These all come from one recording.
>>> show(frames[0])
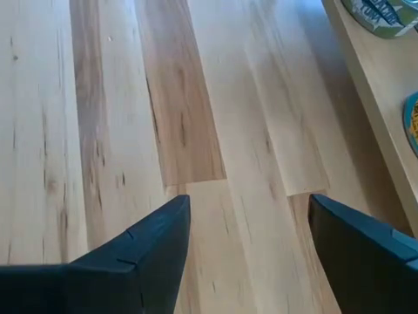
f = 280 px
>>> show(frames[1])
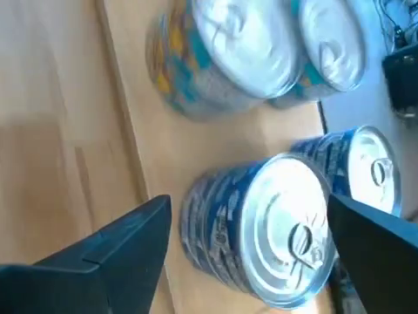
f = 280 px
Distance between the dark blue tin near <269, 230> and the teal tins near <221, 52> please about 9.5 centimeters
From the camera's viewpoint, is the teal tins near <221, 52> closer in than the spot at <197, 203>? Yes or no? yes
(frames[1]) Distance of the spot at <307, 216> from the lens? about 16.7 centimeters
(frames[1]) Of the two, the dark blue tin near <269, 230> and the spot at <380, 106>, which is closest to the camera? the dark blue tin near <269, 230>
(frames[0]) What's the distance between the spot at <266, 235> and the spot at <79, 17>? about 19.5 centimeters
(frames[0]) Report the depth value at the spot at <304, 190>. about 21.1 centimeters
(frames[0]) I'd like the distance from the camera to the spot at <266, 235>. about 18.8 centimeters
